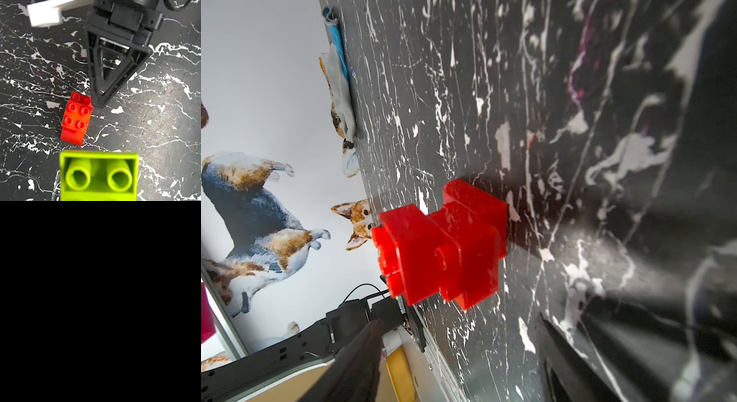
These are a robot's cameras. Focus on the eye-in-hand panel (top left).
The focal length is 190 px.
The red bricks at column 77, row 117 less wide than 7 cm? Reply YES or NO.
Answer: YES
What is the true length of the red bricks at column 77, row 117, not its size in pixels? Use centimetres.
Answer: ~6.6 cm
